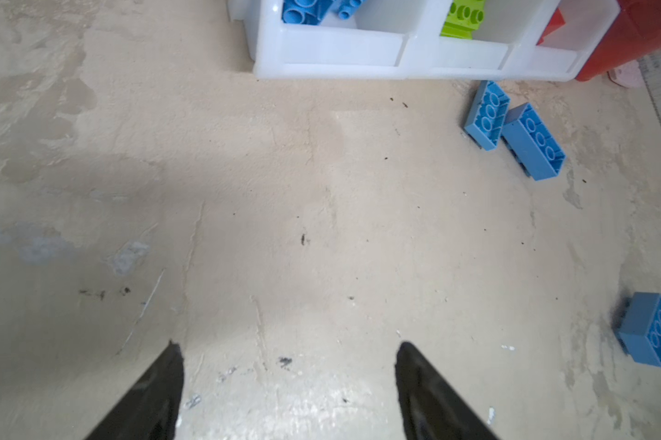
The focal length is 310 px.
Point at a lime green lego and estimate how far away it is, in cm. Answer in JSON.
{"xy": [465, 18], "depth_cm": 23.9}
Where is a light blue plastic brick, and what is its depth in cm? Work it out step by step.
Location: (646, 325)
Opposite edges: (636, 361), (656, 293)
Span in the image = √((656 − 636)² + (361 − 293)²) = 71 px
Actual span ≈ 6.9 cm
Depth = focal length × actual span / span in the image = 310 × 6.9 / 71 = 30.1 cm
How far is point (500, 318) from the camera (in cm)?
25.0
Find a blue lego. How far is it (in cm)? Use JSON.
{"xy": [483, 125], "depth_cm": 28.8}
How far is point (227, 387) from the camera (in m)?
0.161
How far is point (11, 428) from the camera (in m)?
0.127
